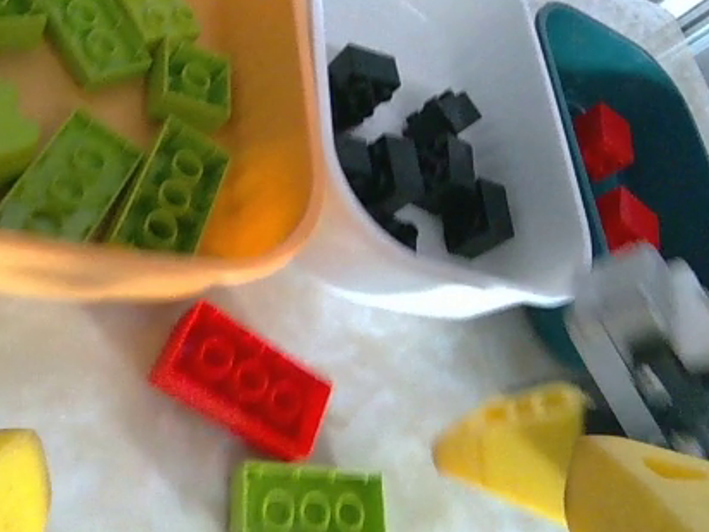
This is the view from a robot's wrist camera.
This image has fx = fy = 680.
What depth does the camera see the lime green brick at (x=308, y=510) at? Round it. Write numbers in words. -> Twenty-six centimetres.
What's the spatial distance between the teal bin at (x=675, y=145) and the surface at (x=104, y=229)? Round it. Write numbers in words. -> Forty-two centimetres.
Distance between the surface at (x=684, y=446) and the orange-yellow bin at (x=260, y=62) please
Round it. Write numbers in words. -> Twenty-one centimetres.
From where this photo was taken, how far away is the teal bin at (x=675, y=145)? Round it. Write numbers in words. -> Fifty centimetres.
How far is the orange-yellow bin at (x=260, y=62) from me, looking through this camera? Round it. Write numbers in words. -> Twenty-nine centimetres.
